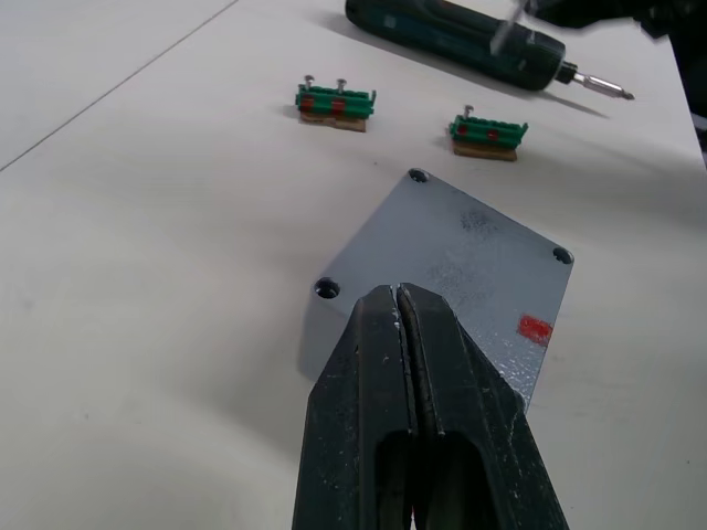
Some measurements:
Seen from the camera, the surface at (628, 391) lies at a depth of 7.8 in.
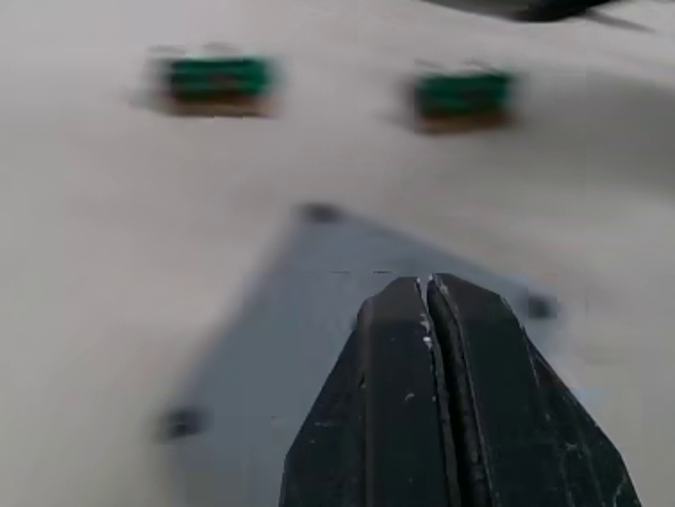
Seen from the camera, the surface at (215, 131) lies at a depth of 11.0 in.
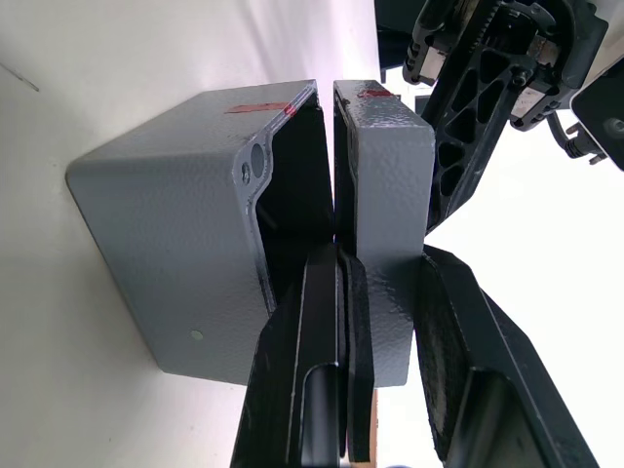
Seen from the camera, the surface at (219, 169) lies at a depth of 2.8 in.
